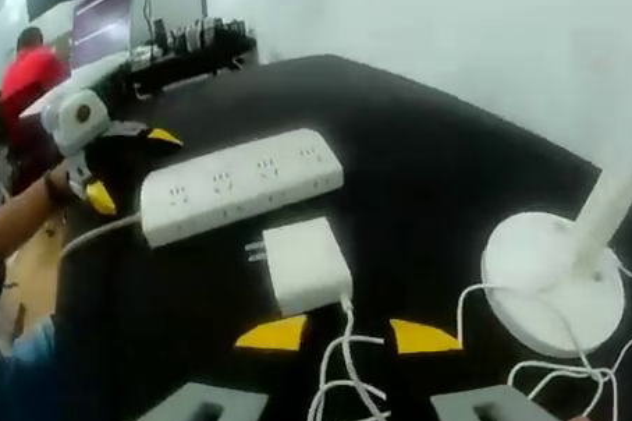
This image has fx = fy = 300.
From this photo, how wide is the white plug adapter at (x=311, y=275), in centimetres?
=> 5.0 centimeters
Where along the depth axis is the power strip, counting from the camera, in centimetres?
=> 24.6 centimeters
Find the distance between the power strip at (x=202, y=194) and the white plug adapter at (x=311, y=275). Report lengths in centimetres.
=> 13.4 centimeters
Camera-to-white plug adapter at (x=311, y=275) range, in centimetres?
=> 18.7 centimeters
